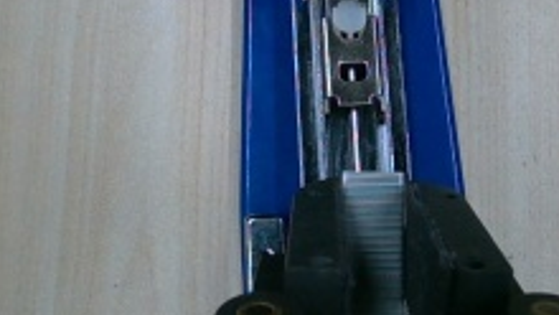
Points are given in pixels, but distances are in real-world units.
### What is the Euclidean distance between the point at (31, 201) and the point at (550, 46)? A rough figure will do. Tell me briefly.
Looks like 15 centimetres.

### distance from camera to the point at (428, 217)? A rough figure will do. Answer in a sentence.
The camera is 9 centimetres from the point at (428, 217).

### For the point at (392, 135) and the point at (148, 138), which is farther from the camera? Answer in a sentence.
The point at (148, 138) is further.

